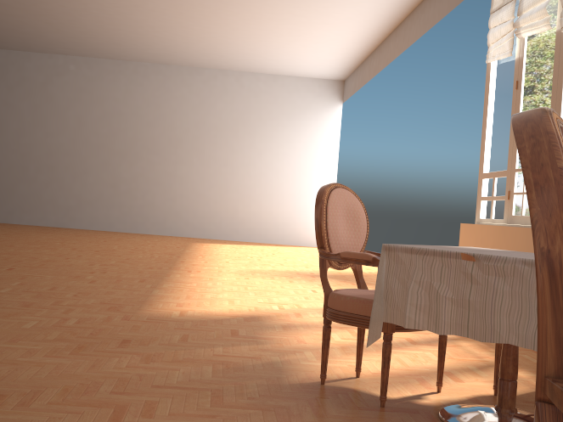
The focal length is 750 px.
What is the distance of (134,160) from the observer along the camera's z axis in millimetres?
17504

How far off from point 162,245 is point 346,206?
33.2ft

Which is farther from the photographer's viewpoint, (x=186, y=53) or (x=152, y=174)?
(x=152, y=174)

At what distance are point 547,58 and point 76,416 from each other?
5.03 meters

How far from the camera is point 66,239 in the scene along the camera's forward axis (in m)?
13.1

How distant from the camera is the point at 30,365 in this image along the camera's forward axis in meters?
3.35

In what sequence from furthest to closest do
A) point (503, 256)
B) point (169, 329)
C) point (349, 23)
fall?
point (349, 23) → point (169, 329) → point (503, 256)

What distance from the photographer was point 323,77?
1770cm

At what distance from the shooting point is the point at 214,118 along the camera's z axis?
57.9 ft

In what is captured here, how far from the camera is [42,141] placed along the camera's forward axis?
1733 centimetres

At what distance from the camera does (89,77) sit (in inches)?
685

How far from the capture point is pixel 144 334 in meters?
4.38

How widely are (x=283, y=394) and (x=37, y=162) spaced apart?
1532cm

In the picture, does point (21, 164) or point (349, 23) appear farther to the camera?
point (21, 164)

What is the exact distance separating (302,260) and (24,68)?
29.3 ft

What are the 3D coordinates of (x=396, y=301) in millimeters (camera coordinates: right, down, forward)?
(444, 349, 2913)

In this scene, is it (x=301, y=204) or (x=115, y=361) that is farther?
(x=301, y=204)

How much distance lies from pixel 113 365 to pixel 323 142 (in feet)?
48.1

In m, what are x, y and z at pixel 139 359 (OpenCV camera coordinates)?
(-0.69, 0.72, 3.67)

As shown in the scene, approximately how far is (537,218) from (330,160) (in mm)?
17144

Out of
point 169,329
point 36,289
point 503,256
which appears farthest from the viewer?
point 36,289

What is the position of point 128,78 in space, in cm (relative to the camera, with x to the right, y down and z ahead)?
(-357, -309, 1748)

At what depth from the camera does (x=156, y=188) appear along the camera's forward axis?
17.5 m
